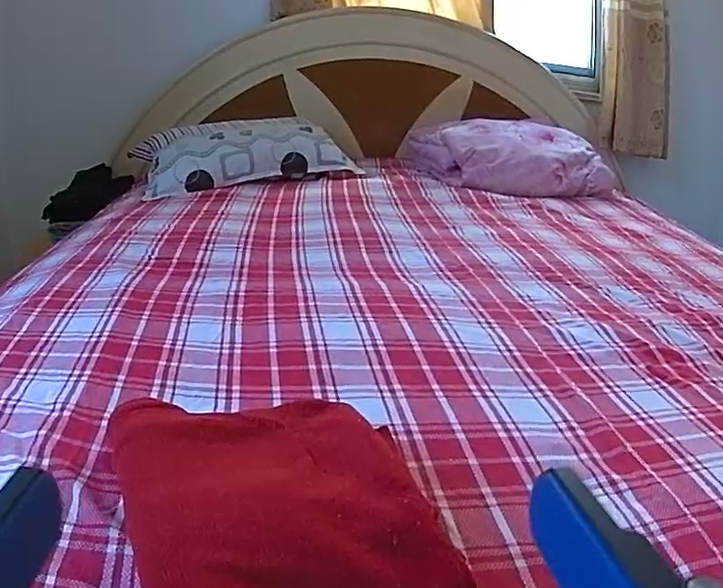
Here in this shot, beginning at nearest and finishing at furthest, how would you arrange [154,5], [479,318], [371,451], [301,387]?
1. [371,451]
2. [301,387]
3. [479,318]
4. [154,5]

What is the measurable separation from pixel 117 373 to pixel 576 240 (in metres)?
0.963

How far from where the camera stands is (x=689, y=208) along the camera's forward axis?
6.898 feet

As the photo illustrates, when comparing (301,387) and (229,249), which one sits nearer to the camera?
(301,387)

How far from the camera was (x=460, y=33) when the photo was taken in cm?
182.0

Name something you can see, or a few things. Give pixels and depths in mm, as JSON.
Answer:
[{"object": "patterned pillow", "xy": [244, 153], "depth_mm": 1481}, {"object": "arched cream-and-brown headboard", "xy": [364, 70], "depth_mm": 1851}, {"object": "pink pillow", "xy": [520, 158], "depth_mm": 1547}, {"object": "bed", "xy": [493, 328], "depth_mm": 717}]

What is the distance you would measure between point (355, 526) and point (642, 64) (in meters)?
2.125

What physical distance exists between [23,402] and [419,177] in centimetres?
136.7

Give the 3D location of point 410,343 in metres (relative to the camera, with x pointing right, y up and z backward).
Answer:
(0.058, -0.058, -0.666)

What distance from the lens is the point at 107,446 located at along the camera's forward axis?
1.464 ft

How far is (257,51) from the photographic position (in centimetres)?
180.0

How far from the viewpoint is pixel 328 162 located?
1576 millimetres

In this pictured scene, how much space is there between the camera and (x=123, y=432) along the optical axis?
39.9 cm

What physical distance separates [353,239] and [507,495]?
2.291 feet

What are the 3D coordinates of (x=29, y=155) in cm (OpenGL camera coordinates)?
(-127.4, 55.6, -187.1)

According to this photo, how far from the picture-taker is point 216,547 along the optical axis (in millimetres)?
286

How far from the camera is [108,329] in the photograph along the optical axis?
65.7 centimetres

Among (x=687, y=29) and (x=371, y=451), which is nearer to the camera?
(x=371, y=451)
